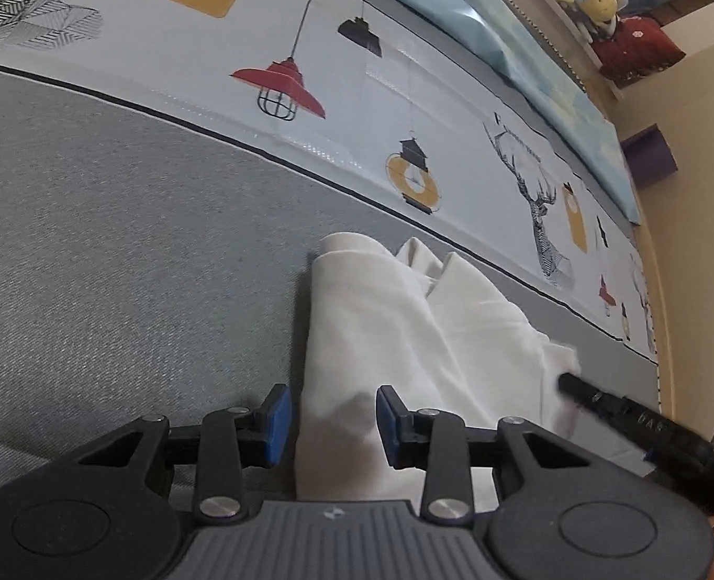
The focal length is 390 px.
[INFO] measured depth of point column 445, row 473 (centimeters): 7
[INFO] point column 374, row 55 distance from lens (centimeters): 36
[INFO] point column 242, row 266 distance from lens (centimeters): 21
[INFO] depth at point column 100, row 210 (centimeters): 17
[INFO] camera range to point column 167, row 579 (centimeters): 4
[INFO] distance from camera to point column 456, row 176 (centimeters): 38
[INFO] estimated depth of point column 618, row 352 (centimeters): 59
